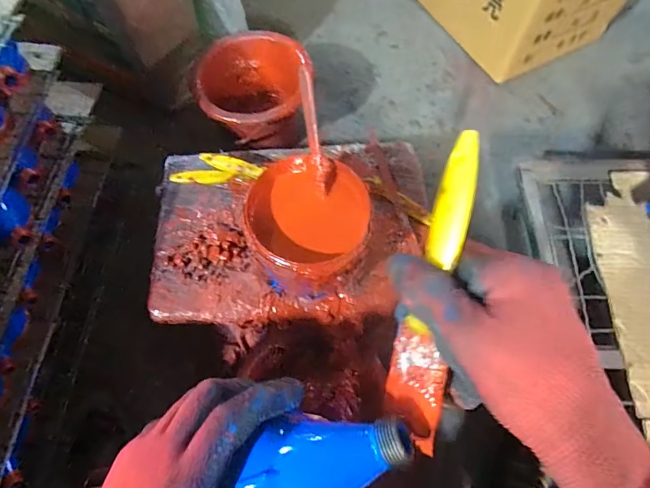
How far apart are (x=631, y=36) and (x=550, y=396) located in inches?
47.94

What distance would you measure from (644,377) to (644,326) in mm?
72

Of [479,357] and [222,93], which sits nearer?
[479,357]

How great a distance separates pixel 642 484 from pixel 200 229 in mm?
568

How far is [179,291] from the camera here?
0.608m

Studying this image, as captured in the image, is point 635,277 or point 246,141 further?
point 246,141

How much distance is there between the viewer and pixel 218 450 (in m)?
0.210

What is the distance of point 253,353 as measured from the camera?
0.668m

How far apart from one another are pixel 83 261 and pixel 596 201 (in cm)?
89.9

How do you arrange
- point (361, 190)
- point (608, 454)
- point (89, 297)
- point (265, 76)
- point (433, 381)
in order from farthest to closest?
1. point (265, 76)
2. point (89, 297)
3. point (361, 190)
4. point (433, 381)
5. point (608, 454)

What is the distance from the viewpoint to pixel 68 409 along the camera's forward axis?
77.5 centimetres

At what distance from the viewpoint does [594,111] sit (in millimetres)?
953

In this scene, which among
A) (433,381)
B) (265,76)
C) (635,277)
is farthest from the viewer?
(265,76)

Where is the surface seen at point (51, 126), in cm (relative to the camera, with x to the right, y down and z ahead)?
(-40.6, -17.5, 65.2)

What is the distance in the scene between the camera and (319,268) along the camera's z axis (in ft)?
1.543

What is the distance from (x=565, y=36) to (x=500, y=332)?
994mm

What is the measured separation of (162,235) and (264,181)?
0.212m

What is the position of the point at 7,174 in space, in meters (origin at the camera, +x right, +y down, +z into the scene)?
(-0.424, -0.093, 0.585)

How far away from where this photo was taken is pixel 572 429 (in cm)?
18.8

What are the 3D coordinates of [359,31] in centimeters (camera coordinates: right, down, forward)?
(8.5, -52.8, 109.2)

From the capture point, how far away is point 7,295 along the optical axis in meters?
0.607

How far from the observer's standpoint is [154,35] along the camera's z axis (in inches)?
32.53

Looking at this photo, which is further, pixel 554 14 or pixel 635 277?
pixel 554 14
